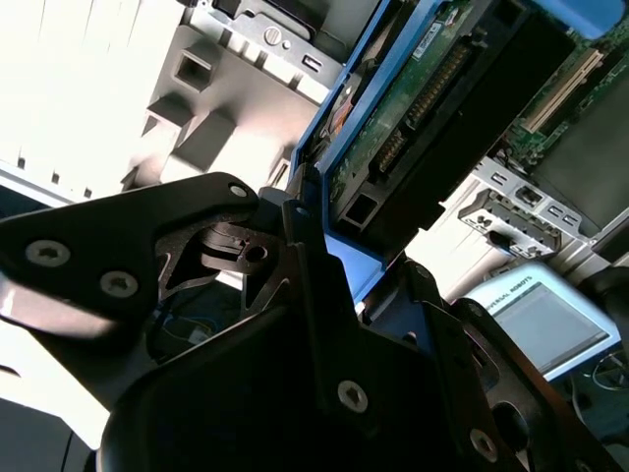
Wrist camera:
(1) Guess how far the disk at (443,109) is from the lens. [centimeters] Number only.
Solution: 11.0
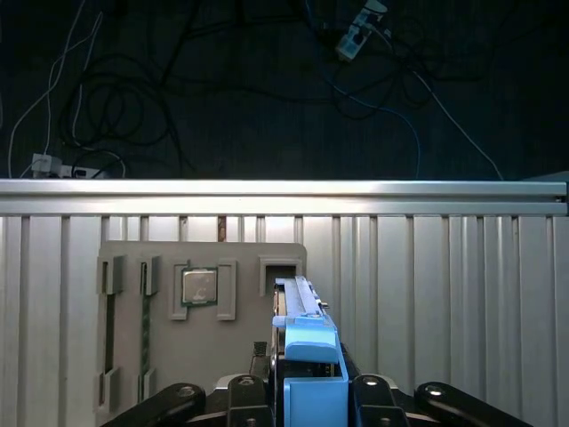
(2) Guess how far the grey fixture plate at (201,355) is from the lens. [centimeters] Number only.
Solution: 34.8
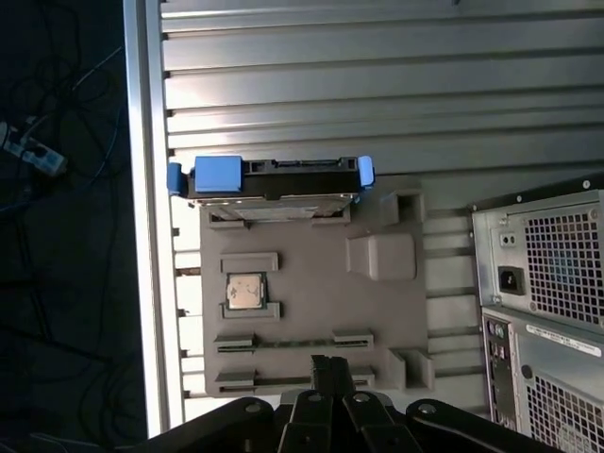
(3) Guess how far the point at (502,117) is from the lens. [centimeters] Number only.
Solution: 37.9
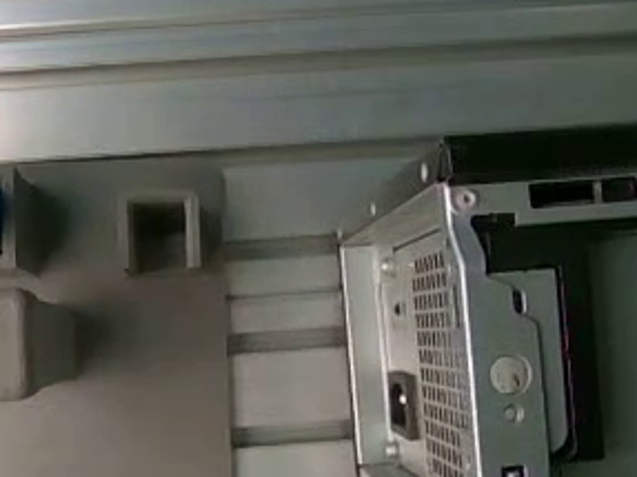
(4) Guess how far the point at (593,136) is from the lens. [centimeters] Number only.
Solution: 21.8
